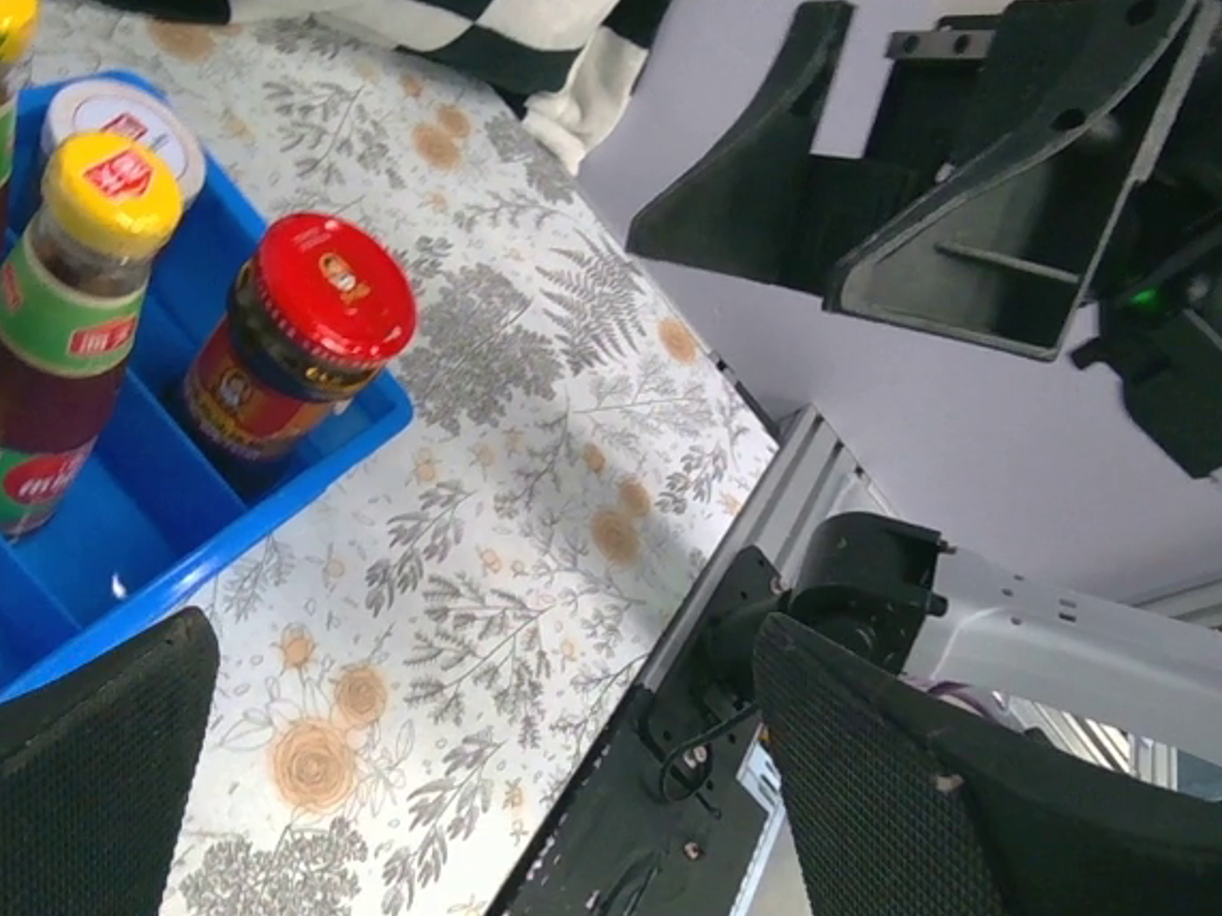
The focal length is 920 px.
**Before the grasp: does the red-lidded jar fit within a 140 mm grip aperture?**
Yes

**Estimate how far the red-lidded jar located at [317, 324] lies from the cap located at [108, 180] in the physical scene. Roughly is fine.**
I get 103 mm.

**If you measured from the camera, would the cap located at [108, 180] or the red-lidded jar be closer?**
Pretty sure it's the cap.

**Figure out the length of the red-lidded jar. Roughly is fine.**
It measures roughly 111 mm.

